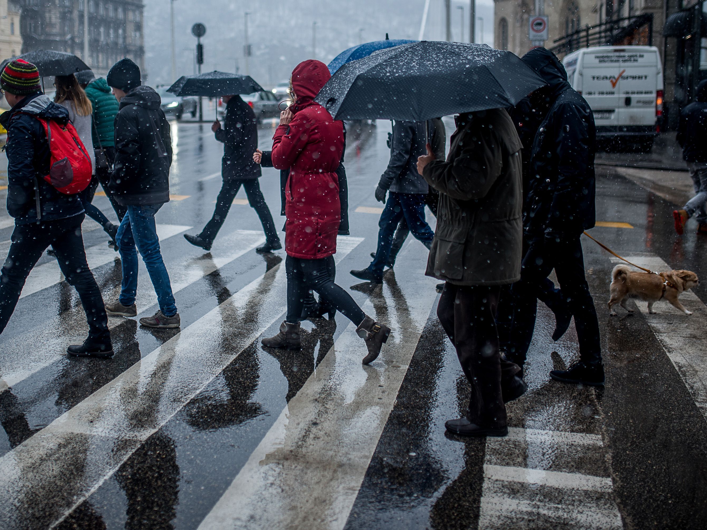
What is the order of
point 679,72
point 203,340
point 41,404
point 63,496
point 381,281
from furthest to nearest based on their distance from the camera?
point 679,72 → point 381,281 → point 203,340 → point 41,404 → point 63,496

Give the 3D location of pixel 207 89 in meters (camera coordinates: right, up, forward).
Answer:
(-1.56, 1.89, 7.61)

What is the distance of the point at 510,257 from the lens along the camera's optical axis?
134 inches

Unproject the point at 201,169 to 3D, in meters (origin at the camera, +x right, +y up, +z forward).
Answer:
(-3.20, 1.99, 14.86)

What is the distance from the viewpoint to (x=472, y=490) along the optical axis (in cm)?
314

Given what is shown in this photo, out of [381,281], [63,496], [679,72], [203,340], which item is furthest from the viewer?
[679,72]

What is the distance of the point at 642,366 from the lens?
4.64 meters

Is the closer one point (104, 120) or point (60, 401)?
point (60, 401)

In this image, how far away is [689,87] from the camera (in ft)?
76.3

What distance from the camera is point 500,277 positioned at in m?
3.40

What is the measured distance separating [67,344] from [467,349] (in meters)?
2.90

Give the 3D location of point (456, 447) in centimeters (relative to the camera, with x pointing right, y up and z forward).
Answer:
(51, -90, 352)

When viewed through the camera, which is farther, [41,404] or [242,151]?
[242,151]

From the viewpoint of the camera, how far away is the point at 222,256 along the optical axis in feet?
25.0

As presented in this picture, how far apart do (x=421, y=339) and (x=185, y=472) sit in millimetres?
2317

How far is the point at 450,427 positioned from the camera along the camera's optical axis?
3659 millimetres

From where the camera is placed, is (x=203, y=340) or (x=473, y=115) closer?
(x=473, y=115)

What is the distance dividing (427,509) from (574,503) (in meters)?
0.63

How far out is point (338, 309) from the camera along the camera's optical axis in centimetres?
469

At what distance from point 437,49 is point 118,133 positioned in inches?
101

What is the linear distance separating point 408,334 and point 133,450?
92.7 inches

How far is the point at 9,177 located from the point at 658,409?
4022 mm

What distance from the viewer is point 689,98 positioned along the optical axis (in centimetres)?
2373
